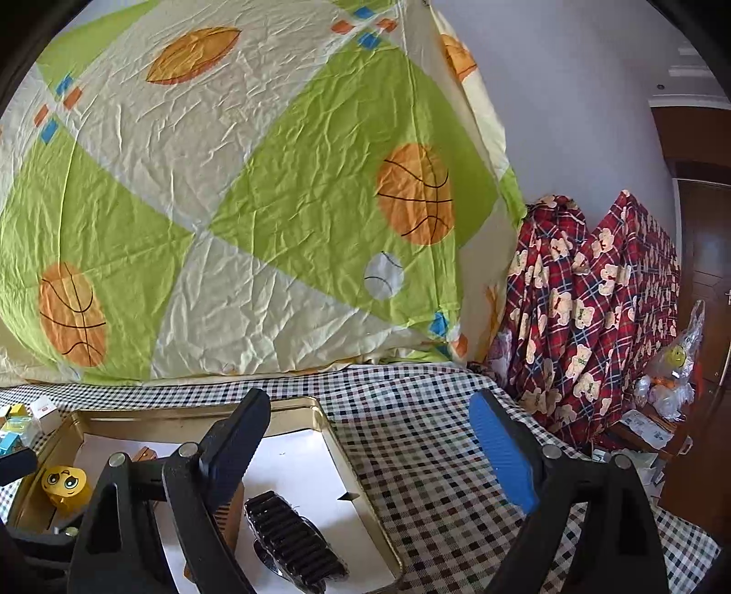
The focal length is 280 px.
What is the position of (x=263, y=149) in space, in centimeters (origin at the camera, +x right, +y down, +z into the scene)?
(-13.7, -21.5, 30.2)

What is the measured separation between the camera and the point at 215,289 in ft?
1.046

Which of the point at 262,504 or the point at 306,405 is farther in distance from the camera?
the point at 306,405

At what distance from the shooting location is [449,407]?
0.319 metres

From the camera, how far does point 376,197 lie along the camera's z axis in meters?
0.374

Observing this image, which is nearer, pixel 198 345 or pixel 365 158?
pixel 198 345

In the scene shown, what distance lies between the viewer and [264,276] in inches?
13.40

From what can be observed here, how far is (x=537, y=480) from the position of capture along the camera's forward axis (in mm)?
58

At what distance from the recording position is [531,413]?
43.2 cm

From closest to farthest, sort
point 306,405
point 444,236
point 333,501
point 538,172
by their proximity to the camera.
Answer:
point 333,501 → point 306,405 → point 444,236 → point 538,172

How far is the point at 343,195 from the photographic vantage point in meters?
0.357

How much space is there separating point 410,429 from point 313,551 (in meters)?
0.197

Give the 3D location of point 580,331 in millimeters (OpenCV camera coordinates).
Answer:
(441, 35, 461)

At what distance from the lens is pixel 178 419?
21.5 centimetres

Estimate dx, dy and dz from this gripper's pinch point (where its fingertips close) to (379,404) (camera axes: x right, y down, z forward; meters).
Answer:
(0.012, 0.069, 0.190)

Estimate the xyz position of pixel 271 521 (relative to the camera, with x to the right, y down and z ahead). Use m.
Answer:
(-0.053, 0.113, 0.116)

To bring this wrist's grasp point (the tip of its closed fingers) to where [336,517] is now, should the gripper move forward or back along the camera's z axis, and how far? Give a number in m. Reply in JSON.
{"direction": "forward", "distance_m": 0.033}

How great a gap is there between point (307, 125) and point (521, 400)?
57.1 cm

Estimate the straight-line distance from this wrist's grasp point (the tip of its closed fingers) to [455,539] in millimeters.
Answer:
136

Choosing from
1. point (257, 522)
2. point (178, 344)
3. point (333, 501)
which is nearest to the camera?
point (257, 522)

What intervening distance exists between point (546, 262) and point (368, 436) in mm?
468

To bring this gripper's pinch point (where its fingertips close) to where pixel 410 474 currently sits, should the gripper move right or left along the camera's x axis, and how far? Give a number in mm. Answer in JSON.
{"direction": "right", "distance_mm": 35}

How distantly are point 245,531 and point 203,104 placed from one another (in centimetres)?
47.1

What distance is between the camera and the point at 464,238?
18.31 inches

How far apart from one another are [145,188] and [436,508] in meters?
0.467

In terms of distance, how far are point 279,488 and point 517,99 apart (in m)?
0.777
